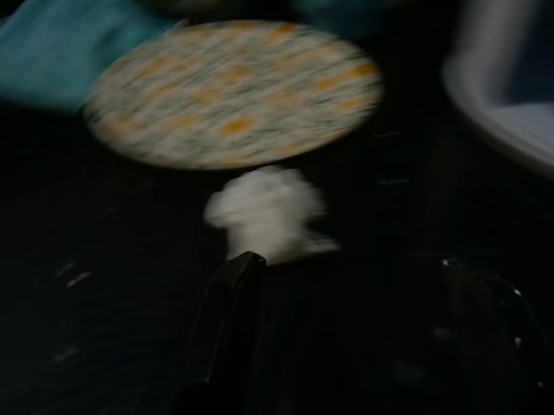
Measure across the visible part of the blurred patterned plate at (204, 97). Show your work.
True size ≈ 21.8 cm
Edge pixels: (85, 108), (381, 81)
Size in pixels = √((381 − 85)² + (108 − 81)²) = 297 px
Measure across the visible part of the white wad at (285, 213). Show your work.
True size ≈ 5.3 cm
Edge pixels: (226, 234), (324, 200)
Size in pixels = √((324 − 226)² + (234 − 200)²) = 104 px
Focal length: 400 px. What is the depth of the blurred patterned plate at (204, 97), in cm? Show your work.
Depth = focal length × true size ÷ size in pixels = 400 × 21.8 ÷ 297 = 29.4 cm
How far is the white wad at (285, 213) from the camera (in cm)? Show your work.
Depth = focal length × true size ÷ size in pixels = 400 × 5.3 ÷ 104 = 20.4 cm
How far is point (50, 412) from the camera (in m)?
0.139
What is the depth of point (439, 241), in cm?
19.7
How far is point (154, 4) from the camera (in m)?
0.371
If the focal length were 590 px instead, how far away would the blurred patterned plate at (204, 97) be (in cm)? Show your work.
Depth = focal length × true size ÷ size in pixels = 590 × 21.8 ÷ 297 = 43.3 cm
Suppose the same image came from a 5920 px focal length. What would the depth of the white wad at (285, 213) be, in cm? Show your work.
Depth = focal length × true size ÷ size in pixels = 5920 × 5.3 ÷ 104 = 301.7 cm
